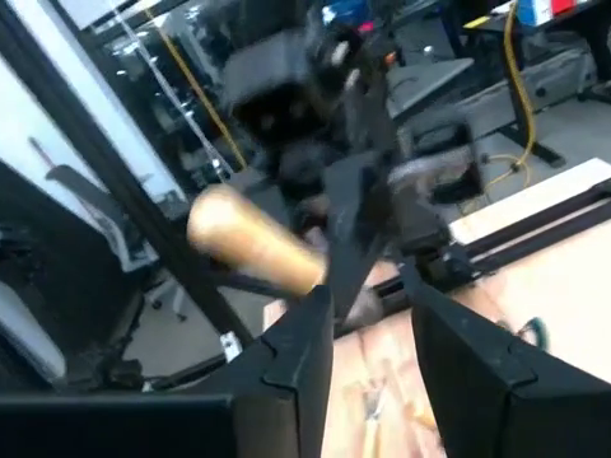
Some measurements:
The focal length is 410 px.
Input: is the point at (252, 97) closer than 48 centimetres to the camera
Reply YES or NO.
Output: YES
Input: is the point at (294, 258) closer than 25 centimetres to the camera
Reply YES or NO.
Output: YES
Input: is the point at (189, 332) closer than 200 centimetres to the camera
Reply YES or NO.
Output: NO
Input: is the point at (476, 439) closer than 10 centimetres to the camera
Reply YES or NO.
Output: YES
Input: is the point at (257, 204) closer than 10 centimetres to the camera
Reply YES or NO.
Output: NO
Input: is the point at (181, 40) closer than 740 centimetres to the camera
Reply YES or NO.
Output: YES
